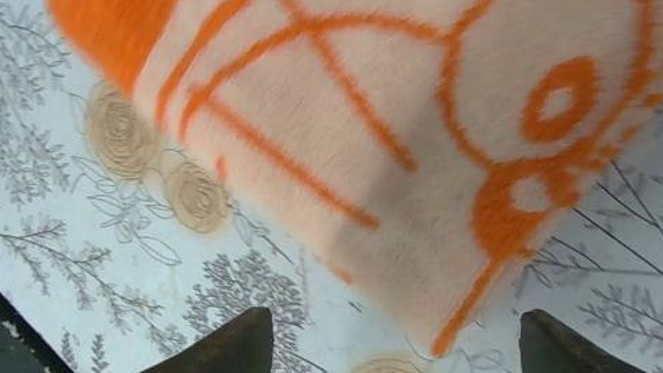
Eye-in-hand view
**Question:** How far to the side of the end effector does the orange towel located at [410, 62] lie?
**Answer:** Right 0.4 centimetres.

**Question:** How far forward, along the gripper's axis, is the orange towel from the tips of the jaws?
**Answer:** 6.5 centimetres.

